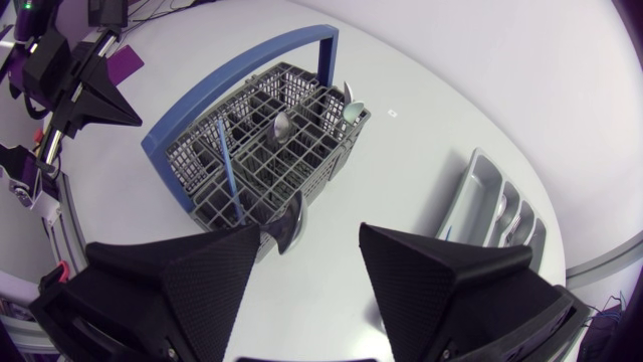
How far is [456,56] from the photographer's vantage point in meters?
0.475

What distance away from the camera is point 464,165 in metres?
0.402

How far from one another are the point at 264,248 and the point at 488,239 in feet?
1.123

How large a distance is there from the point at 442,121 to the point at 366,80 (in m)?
0.199

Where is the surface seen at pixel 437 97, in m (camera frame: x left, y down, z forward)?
(-0.316, -0.183, 0.494)

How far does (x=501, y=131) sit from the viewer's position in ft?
1.586

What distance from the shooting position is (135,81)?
42.4 cm

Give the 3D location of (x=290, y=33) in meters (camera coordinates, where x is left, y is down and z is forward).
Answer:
(0.018, -0.116, 0.170)

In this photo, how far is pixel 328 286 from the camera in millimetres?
277

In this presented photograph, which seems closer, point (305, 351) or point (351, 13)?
point (305, 351)

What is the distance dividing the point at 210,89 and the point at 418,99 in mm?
481

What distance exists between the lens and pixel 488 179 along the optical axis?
35.9cm

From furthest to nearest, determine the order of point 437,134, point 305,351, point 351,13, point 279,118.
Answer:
point 351,13, point 437,134, point 305,351, point 279,118

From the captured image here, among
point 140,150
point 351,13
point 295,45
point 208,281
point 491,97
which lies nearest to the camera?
point 208,281

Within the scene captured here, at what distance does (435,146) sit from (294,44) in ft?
1.198

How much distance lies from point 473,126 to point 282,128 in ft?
1.676

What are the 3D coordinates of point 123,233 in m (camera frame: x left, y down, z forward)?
(0.307, 0.104, 0.265)

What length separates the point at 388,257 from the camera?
0.264ft

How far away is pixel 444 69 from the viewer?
52.8cm

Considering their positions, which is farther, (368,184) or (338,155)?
(368,184)

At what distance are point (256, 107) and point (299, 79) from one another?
0.073 meters

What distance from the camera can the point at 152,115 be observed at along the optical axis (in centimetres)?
37.8

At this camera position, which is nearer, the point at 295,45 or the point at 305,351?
the point at 295,45
